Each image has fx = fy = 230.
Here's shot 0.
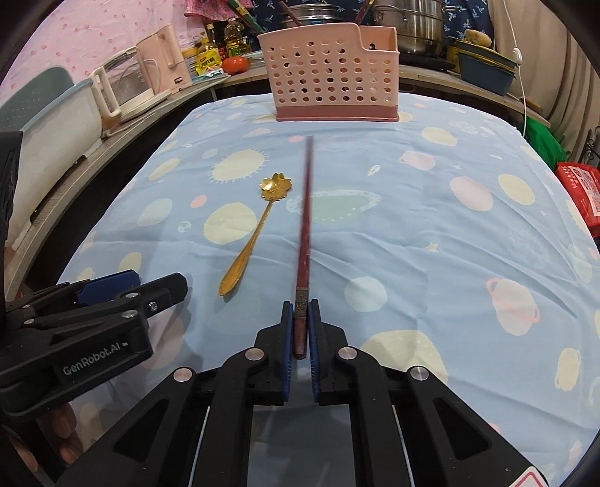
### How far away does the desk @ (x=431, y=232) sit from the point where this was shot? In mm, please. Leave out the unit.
147

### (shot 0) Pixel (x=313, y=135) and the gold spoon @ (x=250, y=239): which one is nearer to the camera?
gold spoon @ (x=250, y=239)

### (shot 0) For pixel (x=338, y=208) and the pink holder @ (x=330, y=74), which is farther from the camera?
pink holder @ (x=330, y=74)

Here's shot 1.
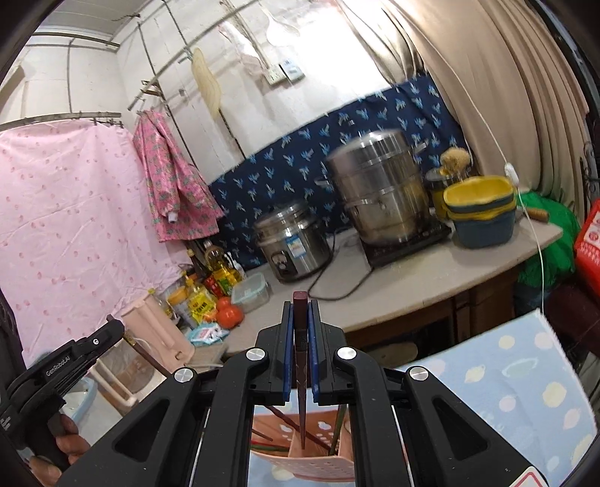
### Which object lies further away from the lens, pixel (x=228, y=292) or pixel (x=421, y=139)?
pixel (x=228, y=292)

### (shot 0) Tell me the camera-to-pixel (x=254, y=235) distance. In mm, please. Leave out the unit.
170

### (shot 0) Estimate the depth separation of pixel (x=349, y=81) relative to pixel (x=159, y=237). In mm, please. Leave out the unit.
51

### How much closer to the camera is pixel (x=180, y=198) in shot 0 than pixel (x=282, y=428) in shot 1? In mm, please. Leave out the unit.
35

